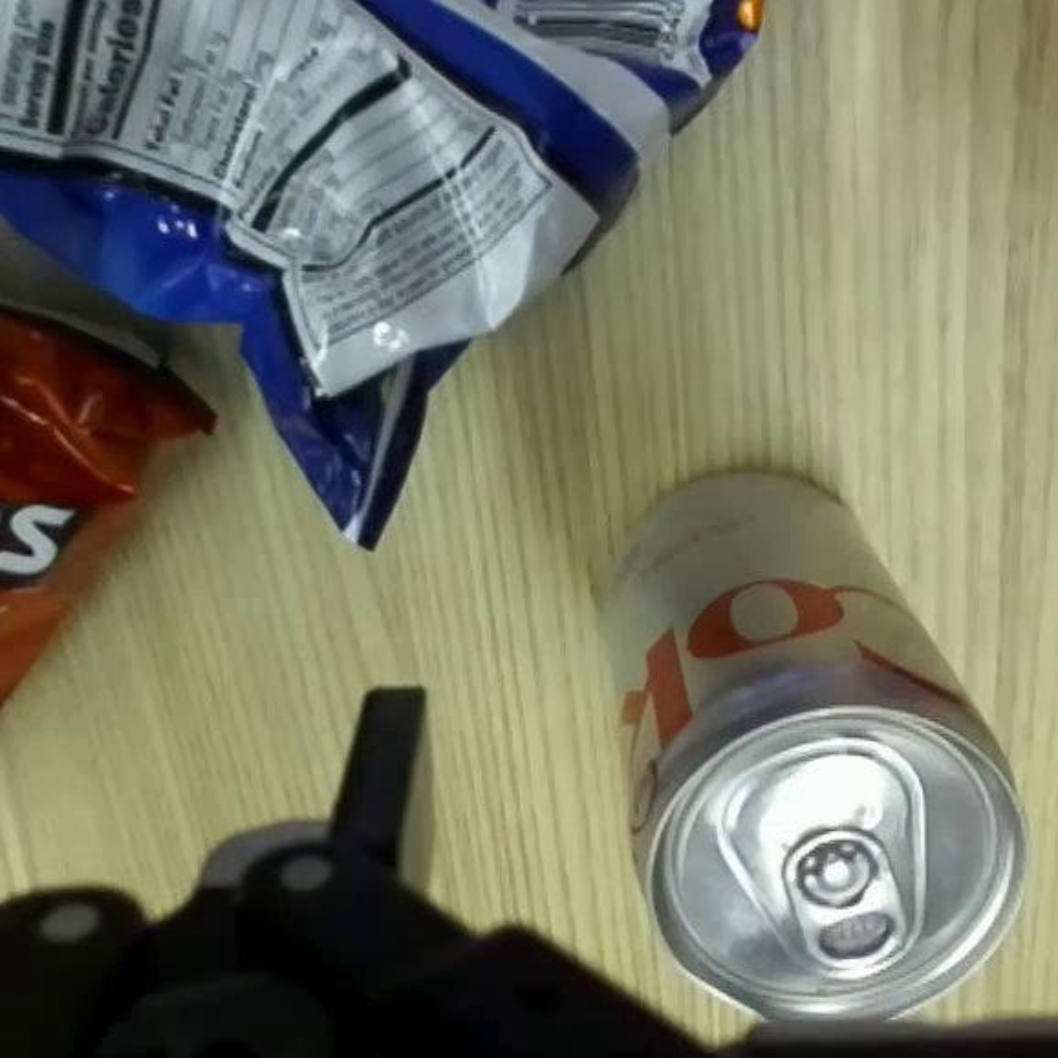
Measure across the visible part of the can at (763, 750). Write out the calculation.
Real size ≈ 5.2 cm
Opposite edges: (628, 766), (988, 724)
Size in the image = √((988 - 628)² + (766 - 724)²) = 362 px
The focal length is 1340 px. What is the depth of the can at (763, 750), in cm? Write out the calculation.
Depth = focal length × real size / size in the image = 1340 × 5.2 / 362 = 19.2 cm
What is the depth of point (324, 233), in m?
0.202
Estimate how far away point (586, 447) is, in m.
0.274
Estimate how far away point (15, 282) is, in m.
0.262
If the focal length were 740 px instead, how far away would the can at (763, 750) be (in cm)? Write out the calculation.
Depth = focal length × real size / size in the image = 740 × 5.2 / 362 = 10.6 cm
